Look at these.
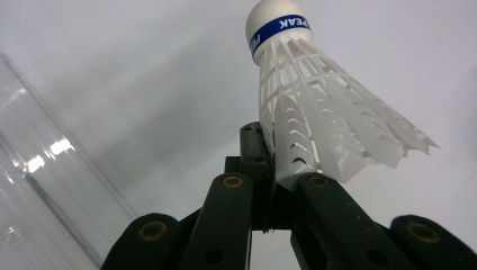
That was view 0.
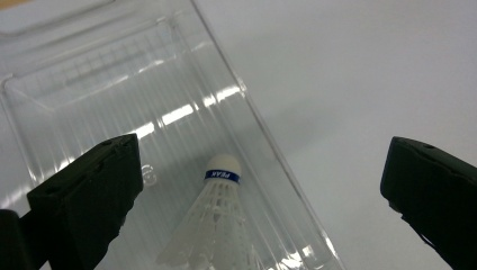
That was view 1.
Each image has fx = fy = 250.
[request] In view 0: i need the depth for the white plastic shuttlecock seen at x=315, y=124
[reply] The white plastic shuttlecock seen at x=315, y=124 sits about 8.8 cm away.
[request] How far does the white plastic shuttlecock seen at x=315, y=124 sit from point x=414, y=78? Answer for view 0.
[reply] 21.7 cm or so.
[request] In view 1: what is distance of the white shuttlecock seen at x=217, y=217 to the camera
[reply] The camera is 18.7 cm from the white shuttlecock seen at x=217, y=217.
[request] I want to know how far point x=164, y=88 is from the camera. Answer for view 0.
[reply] I'd estimate 20.7 cm.
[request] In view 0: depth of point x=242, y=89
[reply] Maybe 21.6 cm.
